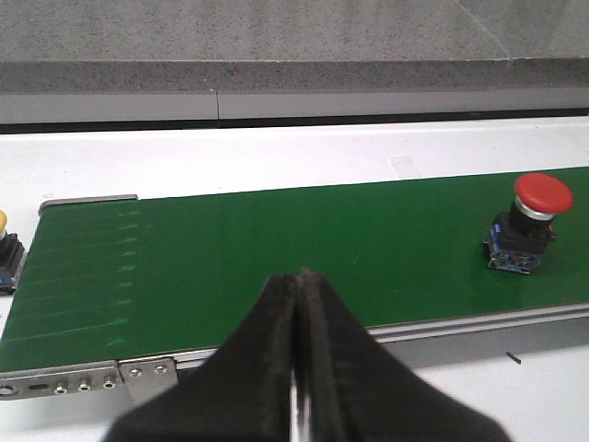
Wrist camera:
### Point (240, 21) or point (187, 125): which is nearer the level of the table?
point (187, 125)

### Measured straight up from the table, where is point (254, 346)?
approx. 27.7 centimeters

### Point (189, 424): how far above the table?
approx. 29.3 centimeters

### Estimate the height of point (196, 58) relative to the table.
approx. 9.7 centimeters

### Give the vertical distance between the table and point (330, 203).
approx. 6.9 centimeters

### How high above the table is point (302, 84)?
approx. 6.4 centimeters

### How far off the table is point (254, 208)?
approx. 6.8 centimeters

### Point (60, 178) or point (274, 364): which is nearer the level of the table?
point (60, 178)

